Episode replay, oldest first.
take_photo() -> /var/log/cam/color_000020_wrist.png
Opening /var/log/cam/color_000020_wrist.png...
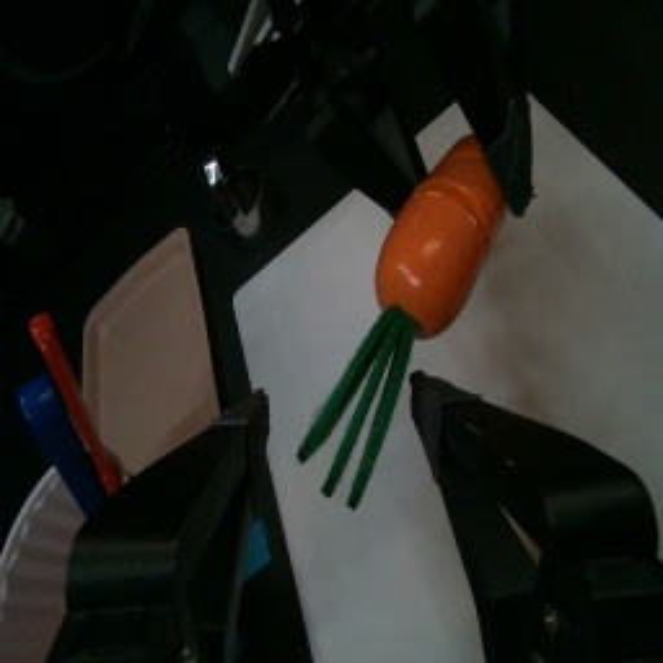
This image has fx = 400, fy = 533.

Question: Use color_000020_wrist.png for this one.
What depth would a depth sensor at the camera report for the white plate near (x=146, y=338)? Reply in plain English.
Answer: The range from the camera to the white plate near (x=146, y=338) is 39.3 centimeters.

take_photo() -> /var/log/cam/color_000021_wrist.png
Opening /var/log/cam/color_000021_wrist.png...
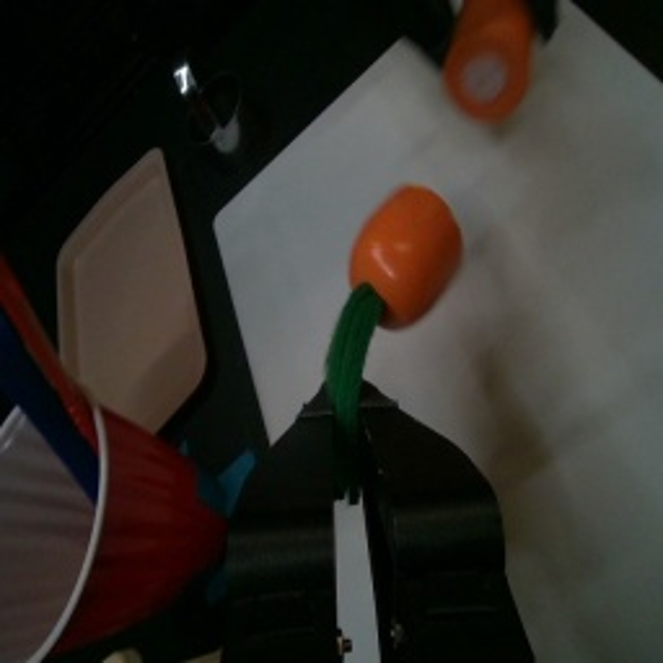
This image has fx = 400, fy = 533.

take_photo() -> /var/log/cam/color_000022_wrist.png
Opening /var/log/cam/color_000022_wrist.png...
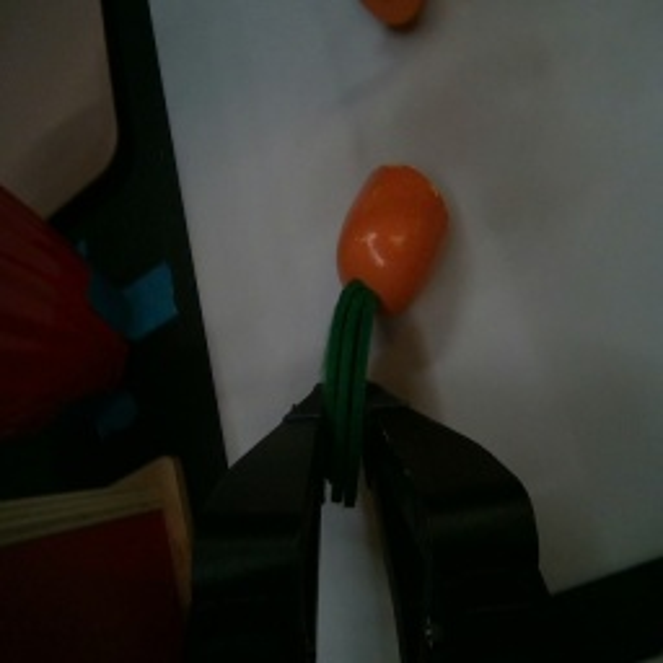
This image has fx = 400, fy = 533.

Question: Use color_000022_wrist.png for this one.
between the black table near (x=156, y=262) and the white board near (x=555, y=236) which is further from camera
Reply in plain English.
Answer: Of the black table near (x=156, y=262) and the white board near (x=555, y=236), the more distant from the viewpoint is the black table.

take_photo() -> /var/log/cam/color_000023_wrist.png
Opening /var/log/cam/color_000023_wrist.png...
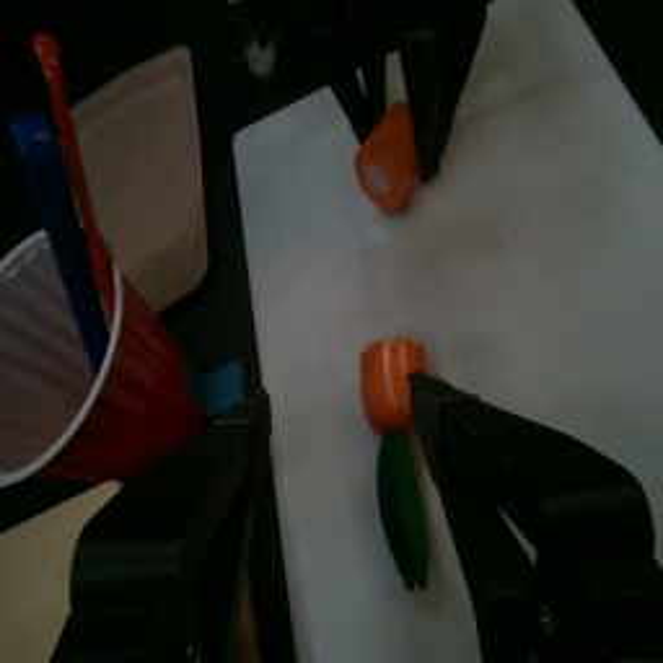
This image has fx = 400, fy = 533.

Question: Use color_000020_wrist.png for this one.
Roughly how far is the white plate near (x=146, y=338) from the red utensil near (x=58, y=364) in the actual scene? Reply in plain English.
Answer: The distance separating the white plate near (x=146, y=338) and the red utensil near (x=58, y=364) is roughly 24.2 centimeters.

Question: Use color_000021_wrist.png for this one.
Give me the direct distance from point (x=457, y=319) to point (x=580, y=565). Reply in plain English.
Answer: Going straight from point (x=457, y=319) to point (x=580, y=565) covers 10.6 centimeters.

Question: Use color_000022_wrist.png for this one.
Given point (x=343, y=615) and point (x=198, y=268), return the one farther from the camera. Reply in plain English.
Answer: Ranking point (x=343, y=615) and point (x=198, y=268) by depth, the farther comes out as point (x=198, y=268).

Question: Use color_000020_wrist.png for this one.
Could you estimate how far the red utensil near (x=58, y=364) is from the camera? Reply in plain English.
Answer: In camera coordinates, the red utensil near (x=58, y=364) has a depth of 16.0 centimeters.

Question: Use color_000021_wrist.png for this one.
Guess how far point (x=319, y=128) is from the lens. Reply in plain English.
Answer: Seen from the camera, point (x=319, y=128) lies at a depth of 31.5 centimeters.

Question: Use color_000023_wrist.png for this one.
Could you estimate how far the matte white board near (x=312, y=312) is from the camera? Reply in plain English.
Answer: From where the picture was taken, the matte white board near (x=312, y=312) is about 27.2 centimeters away.

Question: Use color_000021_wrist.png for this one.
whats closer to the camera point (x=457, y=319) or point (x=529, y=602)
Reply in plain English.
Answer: Between point (x=457, y=319) and point (x=529, y=602), the one that comes first in depth is point (x=529, y=602).

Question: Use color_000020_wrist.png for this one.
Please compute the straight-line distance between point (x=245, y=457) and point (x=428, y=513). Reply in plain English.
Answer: In the real scene, point (x=245, y=457) and point (x=428, y=513) are separated by 15.1 centimeters, point to point.

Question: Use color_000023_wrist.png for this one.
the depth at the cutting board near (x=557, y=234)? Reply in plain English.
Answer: The cutting board near (x=557, y=234) sits 24.5 centimeters from the camera.

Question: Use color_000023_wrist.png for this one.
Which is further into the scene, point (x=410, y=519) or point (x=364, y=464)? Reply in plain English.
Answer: From the camera's viewpoint, the farther of point (x=410, y=519) and point (x=364, y=464) is point (x=364, y=464).

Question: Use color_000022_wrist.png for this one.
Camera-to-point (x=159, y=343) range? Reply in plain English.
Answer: Looking through the camera, point (x=159, y=343) is about 20.4 centimeters away.

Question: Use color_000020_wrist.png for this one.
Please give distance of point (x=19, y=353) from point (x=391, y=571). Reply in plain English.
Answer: Going straight from point (x=19, y=353) to point (x=391, y=571) covers 49.7 centimeters.

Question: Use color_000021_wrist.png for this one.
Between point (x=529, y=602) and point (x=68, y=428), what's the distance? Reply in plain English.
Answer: Point (x=68, y=428) lies at a distance from point (x=529, y=602) of about 21.7 centimeters.

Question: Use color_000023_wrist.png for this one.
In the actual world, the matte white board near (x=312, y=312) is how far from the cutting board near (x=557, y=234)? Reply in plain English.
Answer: The segment joining the matte white board near (x=312, y=312) and the cutting board near (x=557, y=234) has a length of 15.8 centimeters.

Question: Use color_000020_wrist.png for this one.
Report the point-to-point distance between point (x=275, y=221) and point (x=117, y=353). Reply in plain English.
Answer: Straight-line distance, point (x=275, y=221) to point (x=117, y=353): 19.1 centimeters.

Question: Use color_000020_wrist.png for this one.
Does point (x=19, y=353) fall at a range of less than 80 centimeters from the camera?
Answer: yes

